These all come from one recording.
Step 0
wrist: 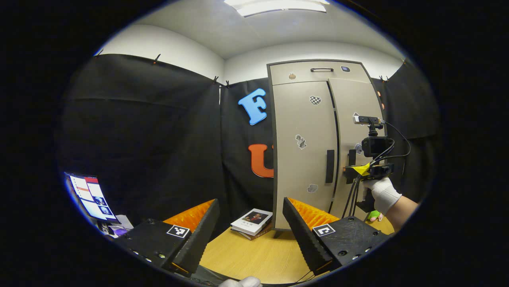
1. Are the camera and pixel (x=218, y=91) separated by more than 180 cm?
no
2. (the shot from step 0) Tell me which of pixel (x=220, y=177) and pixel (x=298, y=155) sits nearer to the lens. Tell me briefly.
Should be pixel (x=298, y=155).
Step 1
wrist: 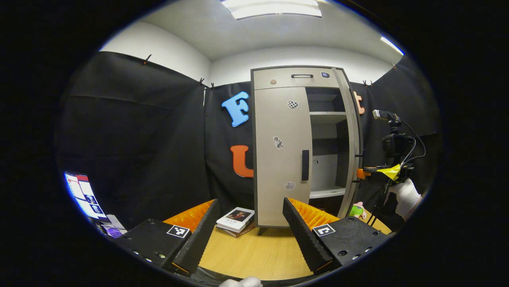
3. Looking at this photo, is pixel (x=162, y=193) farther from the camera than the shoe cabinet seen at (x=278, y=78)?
yes
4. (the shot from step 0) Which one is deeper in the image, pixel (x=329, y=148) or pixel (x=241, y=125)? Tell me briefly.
Pixel (x=241, y=125).
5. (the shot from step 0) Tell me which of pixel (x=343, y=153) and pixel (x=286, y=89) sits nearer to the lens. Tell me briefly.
Pixel (x=343, y=153) is closest.
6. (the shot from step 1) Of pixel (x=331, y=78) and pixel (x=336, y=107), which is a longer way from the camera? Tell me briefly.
It would be pixel (x=336, y=107).
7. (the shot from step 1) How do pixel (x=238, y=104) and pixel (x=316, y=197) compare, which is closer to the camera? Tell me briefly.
Pixel (x=316, y=197) is closer.
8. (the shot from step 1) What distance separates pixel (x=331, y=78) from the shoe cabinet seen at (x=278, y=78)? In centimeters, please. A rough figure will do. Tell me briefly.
~29 cm
